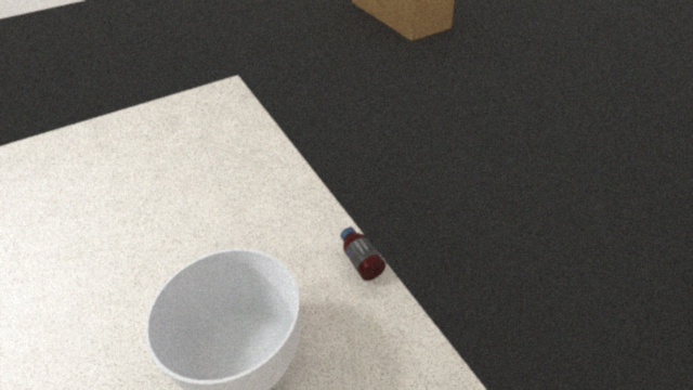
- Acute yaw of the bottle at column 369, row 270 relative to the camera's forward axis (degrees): 25 degrees
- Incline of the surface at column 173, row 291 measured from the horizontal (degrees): 86 degrees
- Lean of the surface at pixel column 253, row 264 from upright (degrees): 5 degrees
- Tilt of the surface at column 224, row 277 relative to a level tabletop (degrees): 80 degrees
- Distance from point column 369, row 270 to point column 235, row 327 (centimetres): 24.2 cm
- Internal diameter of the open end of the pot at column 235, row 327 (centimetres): 20.0 cm
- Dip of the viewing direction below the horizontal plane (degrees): 44 degrees
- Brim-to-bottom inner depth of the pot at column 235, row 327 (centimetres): 12.9 cm
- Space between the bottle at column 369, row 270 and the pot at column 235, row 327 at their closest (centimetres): 13.5 cm
